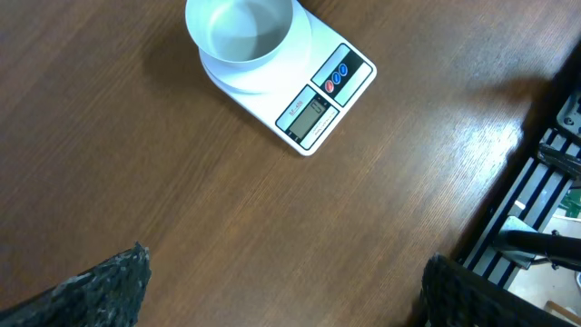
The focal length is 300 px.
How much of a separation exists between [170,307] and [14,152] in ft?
0.966

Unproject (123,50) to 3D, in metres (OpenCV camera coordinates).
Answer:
(-0.234, -0.159, 0.409)

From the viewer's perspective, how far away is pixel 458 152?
391 millimetres

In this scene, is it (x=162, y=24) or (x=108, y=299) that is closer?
(x=108, y=299)

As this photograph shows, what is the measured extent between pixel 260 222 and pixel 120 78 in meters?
0.277

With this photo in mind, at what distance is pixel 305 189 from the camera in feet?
1.261

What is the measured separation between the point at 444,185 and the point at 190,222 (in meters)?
0.335

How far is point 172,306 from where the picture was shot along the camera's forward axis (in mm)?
367

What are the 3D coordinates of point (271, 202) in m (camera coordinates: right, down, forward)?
(-0.025, 0.049, 0.382)

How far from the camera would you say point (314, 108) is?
0.378 m

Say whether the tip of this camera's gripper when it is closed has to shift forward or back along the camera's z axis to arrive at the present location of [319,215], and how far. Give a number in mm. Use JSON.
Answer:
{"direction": "forward", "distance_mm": 285}

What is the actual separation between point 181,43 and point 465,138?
0.411 m

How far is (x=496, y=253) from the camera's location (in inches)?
14.04

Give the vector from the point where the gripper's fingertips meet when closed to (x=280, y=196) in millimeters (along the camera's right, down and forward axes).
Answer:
(-13, 9, 288)

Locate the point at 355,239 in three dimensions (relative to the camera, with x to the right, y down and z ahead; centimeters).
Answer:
(8.2, 9.6, 37.7)

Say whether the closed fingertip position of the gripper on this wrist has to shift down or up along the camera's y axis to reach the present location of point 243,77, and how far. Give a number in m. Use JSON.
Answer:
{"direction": "up", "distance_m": 0.139}

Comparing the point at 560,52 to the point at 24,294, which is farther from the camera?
the point at 560,52

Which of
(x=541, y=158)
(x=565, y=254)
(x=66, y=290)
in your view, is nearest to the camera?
(x=66, y=290)

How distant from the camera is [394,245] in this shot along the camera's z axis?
0.376 m

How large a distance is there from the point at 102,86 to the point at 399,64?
0.412 metres

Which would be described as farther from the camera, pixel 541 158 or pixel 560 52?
pixel 560 52

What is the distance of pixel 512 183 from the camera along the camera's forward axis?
370 mm

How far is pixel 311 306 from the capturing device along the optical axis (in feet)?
1.203

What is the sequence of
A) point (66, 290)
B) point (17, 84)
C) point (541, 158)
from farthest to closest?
1. point (17, 84)
2. point (541, 158)
3. point (66, 290)

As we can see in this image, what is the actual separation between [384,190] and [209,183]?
229mm

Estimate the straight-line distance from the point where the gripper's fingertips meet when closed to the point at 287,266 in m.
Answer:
0.294

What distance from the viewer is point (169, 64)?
1.332ft
